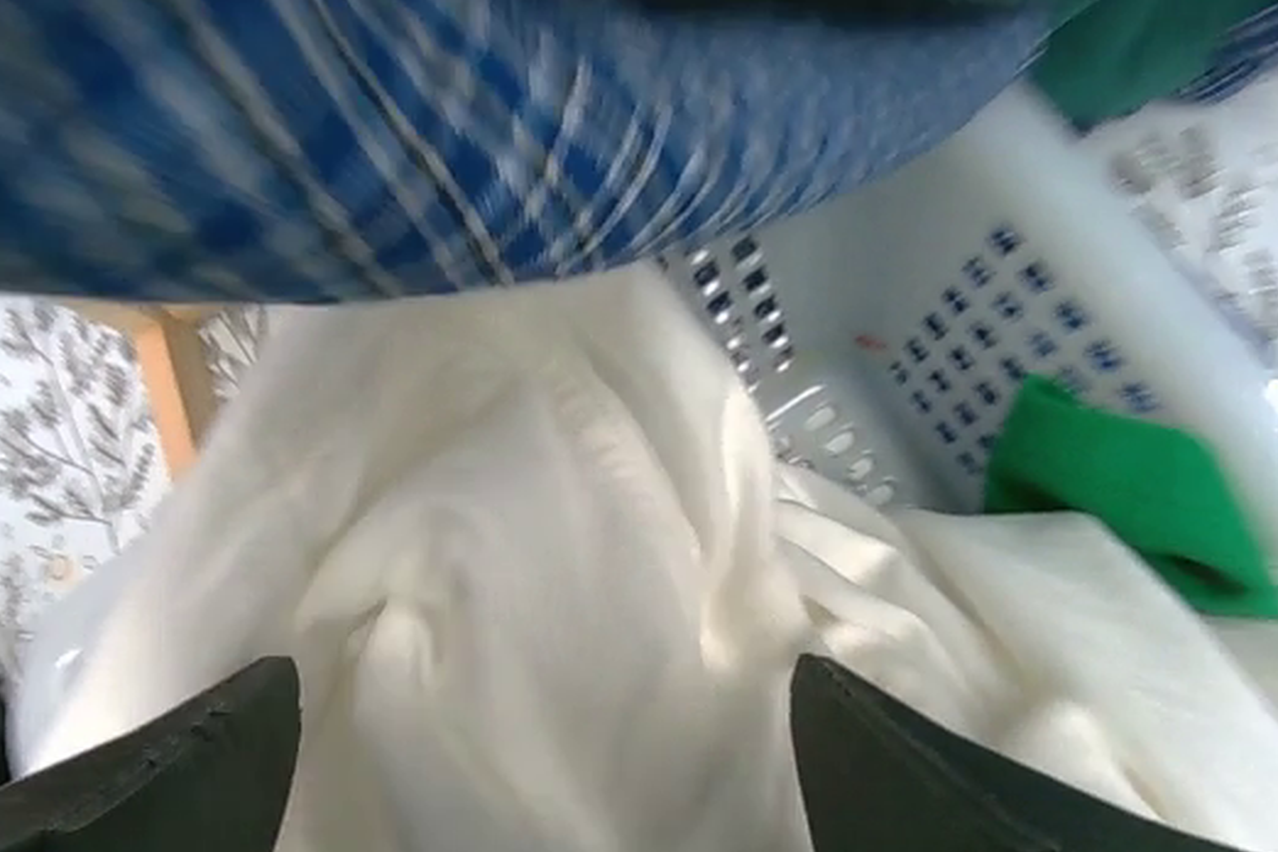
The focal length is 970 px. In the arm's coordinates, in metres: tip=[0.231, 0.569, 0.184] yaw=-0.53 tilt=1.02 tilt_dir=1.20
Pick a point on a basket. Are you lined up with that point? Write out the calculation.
Basket: pixel (882, 319)
Where the gripper would land if lowered straight down: (556, 680)
Offset right in the picture ≈ 0.061 m
Offset up in the picture ≈ 0.094 m
Picture right, in the arm's axes = (cos(yaw), sin(yaw)) = (cos(-0.53), sin(-0.53)) = (0.863, -0.506)
Picture up, in the arm's axes = (-sin(yaw), cos(yaw)) = (0.506, 0.863)
Move = offset right × picture right + offset up × picture up = 0.061 × (0.863, -0.506) + 0.094 × (0.506, 0.863) = (0.100, 0.050) m
New position = tip + move = (0.231, 0.569) + (0.100, 0.050) = (0.331, 0.619) m
Distance to move = √(0.100² + 0.050²) = 0.112 m
Lined up (within 0.02 m)? 0.112 ≥ 0.02, so no
